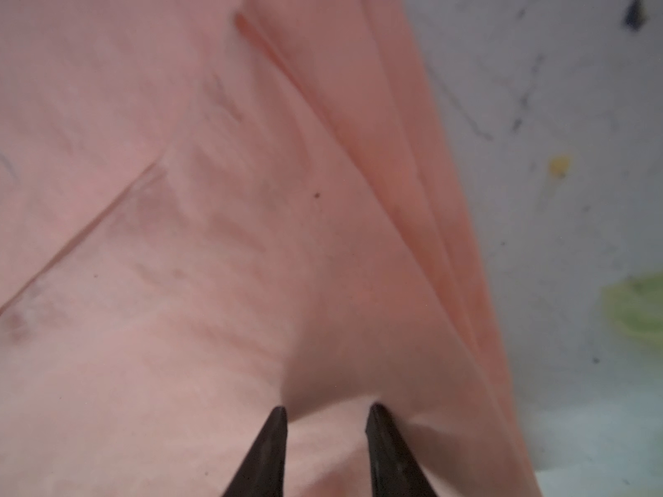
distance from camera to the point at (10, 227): 9.3 centimeters
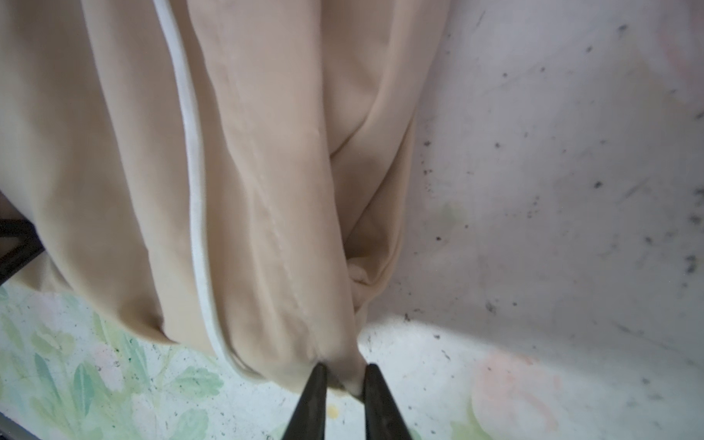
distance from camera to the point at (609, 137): 9.0 centimeters
